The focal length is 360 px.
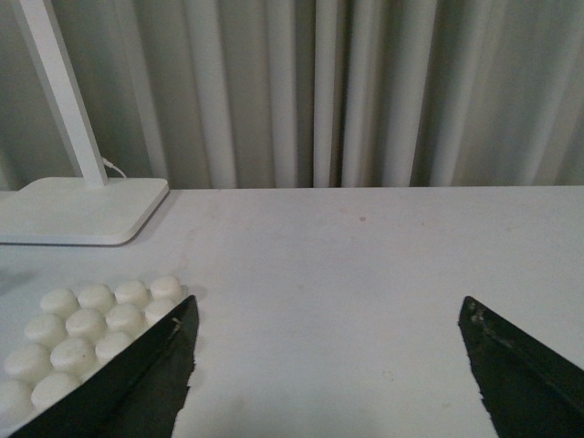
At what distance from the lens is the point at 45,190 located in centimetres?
52.4

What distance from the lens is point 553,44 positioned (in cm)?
46.5

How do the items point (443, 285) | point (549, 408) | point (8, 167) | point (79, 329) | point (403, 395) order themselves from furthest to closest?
point (8, 167) > point (443, 285) > point (79, 329) > point (403, 395) > point (549, 408)

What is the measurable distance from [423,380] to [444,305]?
0.299 ft

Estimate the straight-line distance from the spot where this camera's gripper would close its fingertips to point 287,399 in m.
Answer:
0.190

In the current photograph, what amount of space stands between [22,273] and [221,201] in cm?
25.8

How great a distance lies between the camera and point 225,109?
1.722 feet

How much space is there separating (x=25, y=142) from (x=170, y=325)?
64.8 centimetres

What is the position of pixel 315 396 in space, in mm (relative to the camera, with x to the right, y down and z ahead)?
(17, 124, 260)

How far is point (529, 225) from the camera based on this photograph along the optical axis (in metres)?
0.464

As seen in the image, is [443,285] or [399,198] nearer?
[443,285]

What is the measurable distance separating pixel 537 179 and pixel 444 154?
0.519 ft

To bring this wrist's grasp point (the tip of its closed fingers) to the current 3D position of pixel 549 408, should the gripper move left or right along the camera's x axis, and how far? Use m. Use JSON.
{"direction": "right", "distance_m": 0.043}

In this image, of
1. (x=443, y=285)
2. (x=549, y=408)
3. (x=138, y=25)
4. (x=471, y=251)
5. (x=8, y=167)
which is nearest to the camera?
(x=549, y=408)

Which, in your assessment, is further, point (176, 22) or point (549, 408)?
point (176, 22)

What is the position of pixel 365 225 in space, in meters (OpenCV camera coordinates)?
(0.095, 0.003, 0.471)

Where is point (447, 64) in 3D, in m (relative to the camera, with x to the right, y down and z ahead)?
(0.212, -0.217, 0.492)

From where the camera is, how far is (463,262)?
1.298ft

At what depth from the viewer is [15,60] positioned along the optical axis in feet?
1.666

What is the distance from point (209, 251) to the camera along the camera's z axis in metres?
0.423

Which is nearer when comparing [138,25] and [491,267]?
[491,267]

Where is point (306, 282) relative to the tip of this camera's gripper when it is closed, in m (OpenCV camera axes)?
(0.006, 0.038, 0.272)

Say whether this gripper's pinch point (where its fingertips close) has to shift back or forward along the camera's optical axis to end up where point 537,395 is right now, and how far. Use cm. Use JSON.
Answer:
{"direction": "back", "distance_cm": 2.7}

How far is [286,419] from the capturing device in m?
0.245

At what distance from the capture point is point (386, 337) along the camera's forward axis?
307 mm

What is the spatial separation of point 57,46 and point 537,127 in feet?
2.085

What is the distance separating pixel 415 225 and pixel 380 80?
0.694 ft
